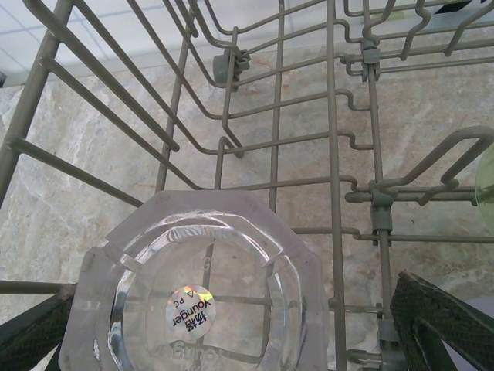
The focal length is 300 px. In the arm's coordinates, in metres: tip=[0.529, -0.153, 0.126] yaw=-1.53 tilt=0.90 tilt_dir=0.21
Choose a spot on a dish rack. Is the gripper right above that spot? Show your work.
Dish rack: at (227, 62)
Where the gripper would land: (288, 303)
Error right in the image ≈ -0.036 m
Error up in the image ≈ 0.188 m
Image right, in the arm's axes = (cos(yaw), sin(yaw)) = (cos(-1.53), sin(-1.53)) = (0.041, -0.999)
Image up, in the arm's axes = (-sin(yaw), cos(yaw)) = (0.999, 0.041)
Move = error right × image right + error up × image up = -0.036 × (0.041, -0.999) + 0.188 × (0.999, 0.041) = (0.186, 0.044) m
Goal = tip + move = (0.529, -0.153) + (0.186, 0.044) = (0.715, -0.109) m
Length of the move = √(0.186² + 0.044²) = 0.191 m
Lined up (within 0.02 m)? 0.191 ≥ 0.02, so no
